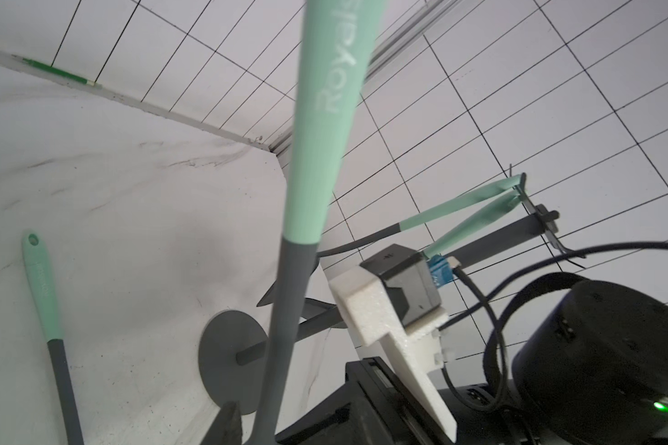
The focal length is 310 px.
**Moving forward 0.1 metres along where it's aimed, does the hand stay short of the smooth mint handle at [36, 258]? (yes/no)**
yes

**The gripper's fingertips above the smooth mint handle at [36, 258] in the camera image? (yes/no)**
No.

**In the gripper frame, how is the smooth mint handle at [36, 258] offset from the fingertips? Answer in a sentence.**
In gripper coordinates, the offset from the fingertips to the smooth mint handle at [36, 258] is 0.258 metres to the left, 0.068 metres down and 0.204 metres forward.

